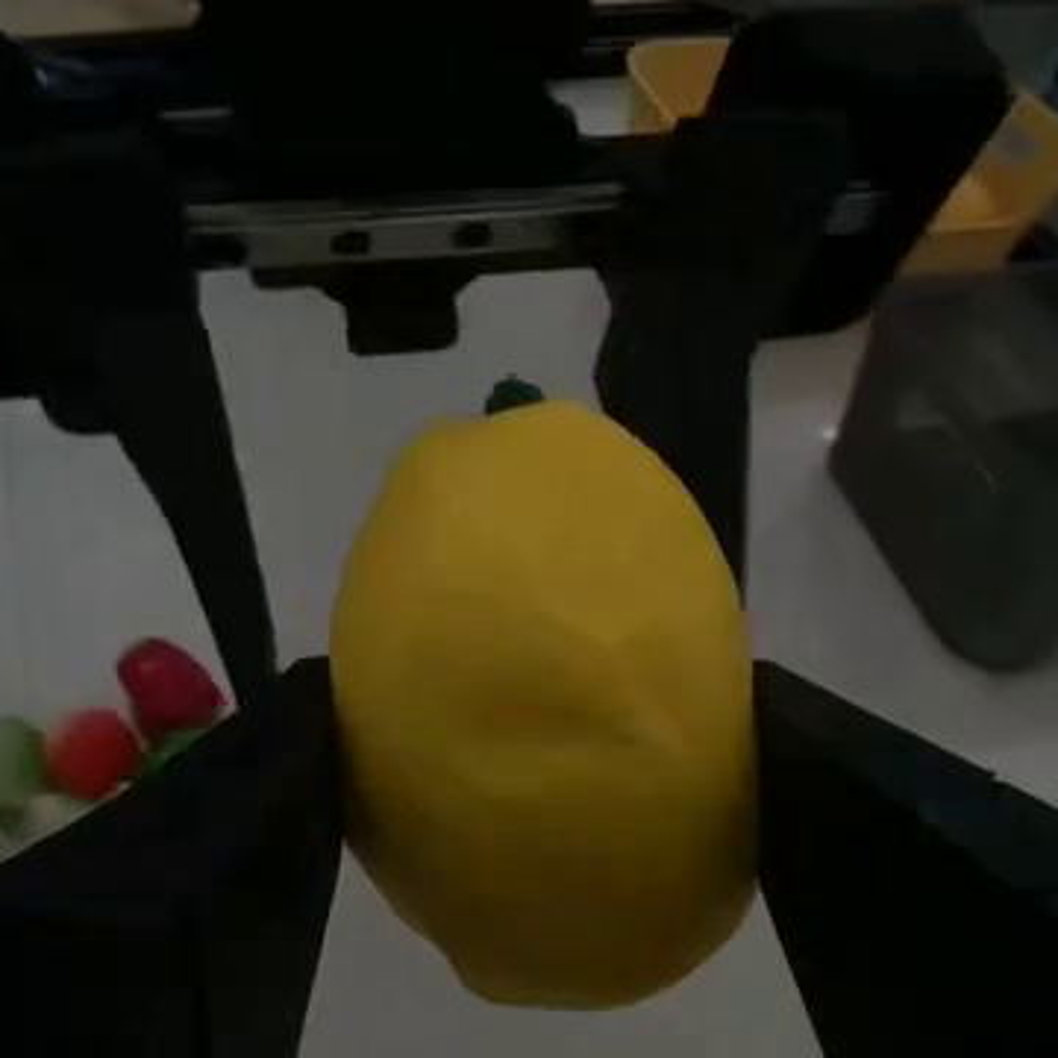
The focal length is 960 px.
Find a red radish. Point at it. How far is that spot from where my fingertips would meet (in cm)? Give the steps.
Where the fingertips would meet: at (546, 697), depth ≈ 10.9 cm
Red radish: at (89, 745), depth ≈ 26.9 cm
Ahead = object depth − fingertip depth = 26.9 − 10.9 = 16.0 cm
Right of the fingertips ≈ -11.4 cm
Down from the fingertips ≈ 4.1 cm
Total distance = √(ahead² + right² + down²) = √(16.0² + (-11.4)² + 4.1²) = 20.1 cm
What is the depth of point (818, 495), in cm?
39.0
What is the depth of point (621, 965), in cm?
9.2
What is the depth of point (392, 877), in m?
0.097
